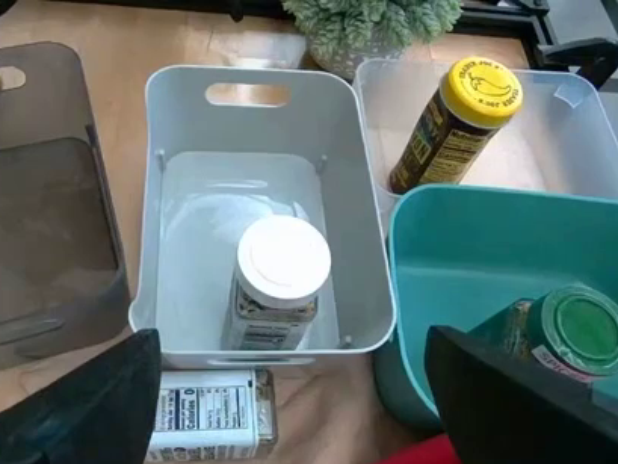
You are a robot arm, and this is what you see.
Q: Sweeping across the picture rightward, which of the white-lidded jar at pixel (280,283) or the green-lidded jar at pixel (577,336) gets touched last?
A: the green-lidded jar
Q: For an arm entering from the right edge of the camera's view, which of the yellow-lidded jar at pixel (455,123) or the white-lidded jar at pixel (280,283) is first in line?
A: the yellow-lidded jar
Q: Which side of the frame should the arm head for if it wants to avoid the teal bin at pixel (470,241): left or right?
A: left
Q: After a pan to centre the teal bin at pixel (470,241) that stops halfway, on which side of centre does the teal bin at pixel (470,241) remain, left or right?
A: right
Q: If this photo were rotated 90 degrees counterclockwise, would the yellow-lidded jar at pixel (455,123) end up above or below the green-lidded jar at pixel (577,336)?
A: below
